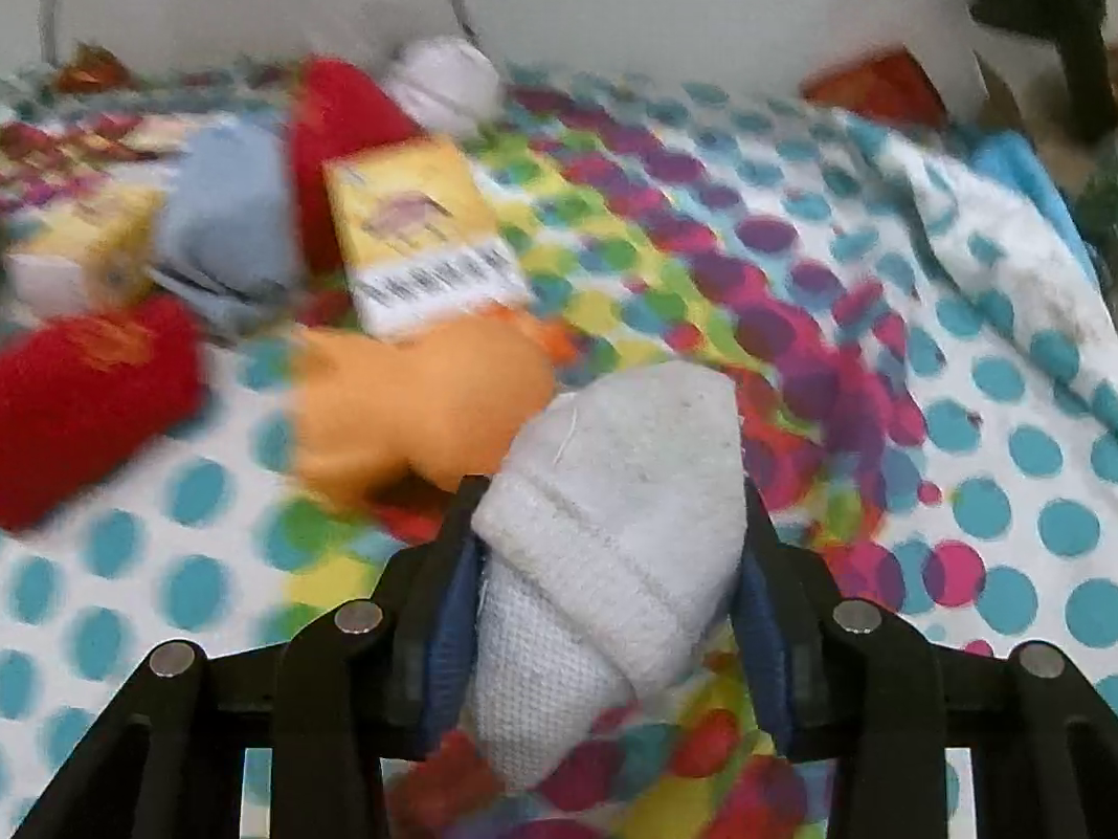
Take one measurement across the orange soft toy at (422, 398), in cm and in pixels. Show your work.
True size ≈ 3.7 cm
Endpoints: (416, 335), (431, 482)
Apparent size = √((431 − 416)² + (482 − 335)²) = 148 px
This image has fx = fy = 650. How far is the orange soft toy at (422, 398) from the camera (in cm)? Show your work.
Distance = focal length × true size / apparent size = 650 × 3.7 / 148 = 16.2 cm
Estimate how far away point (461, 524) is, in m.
0.095
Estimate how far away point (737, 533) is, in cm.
9.3
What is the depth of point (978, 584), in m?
0.162
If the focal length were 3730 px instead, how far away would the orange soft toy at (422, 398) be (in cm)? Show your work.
Distance = focal length × true size / apparent size = 3730 × 3.7 / 148 = 93.2 cm
